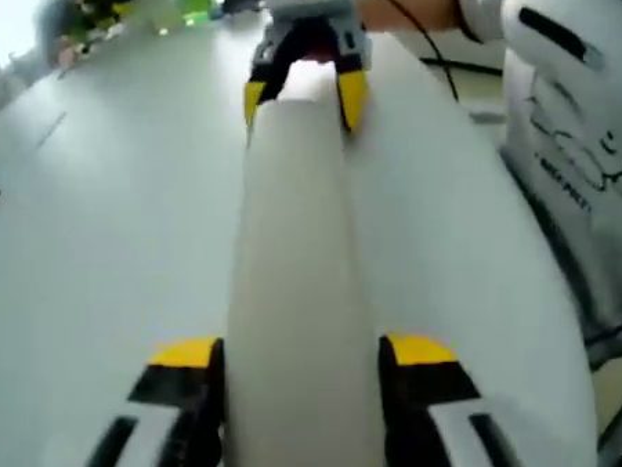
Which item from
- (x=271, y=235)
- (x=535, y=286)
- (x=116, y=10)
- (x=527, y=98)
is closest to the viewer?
(x=271, y=235)

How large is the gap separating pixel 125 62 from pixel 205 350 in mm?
630

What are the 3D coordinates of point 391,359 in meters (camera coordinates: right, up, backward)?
(0.029, -0.045, -0.093)

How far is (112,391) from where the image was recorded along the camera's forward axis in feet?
0.367

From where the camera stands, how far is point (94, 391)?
11.0 cm

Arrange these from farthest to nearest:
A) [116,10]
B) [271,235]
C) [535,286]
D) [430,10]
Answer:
1. [116,10]
2. [430,10]
3. [535,286]
4. [271,235]

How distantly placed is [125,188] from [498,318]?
0.279 m

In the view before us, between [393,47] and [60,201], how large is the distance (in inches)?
18.97

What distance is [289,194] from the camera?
0.131 meters

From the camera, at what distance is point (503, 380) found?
111mm

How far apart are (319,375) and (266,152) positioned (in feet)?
0.372

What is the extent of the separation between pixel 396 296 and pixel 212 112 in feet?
0.787

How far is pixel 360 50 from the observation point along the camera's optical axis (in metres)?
0.197

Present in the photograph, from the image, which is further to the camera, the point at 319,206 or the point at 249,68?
the point at 249,68

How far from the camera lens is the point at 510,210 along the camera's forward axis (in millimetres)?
175

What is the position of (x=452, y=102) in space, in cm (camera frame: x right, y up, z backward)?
(15.5, 13.8, -26.3)

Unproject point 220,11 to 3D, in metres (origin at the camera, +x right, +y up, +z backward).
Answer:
(-0.236, 0.574, -0.564)

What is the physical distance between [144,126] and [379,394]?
313mm

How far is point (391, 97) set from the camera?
10.45 inches

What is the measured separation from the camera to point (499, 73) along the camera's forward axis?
6.005 ft

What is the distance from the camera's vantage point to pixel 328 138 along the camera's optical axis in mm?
158

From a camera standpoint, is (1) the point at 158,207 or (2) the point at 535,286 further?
(1) the point at 158,207

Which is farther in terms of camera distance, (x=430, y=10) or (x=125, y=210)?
(x=430, y=10)
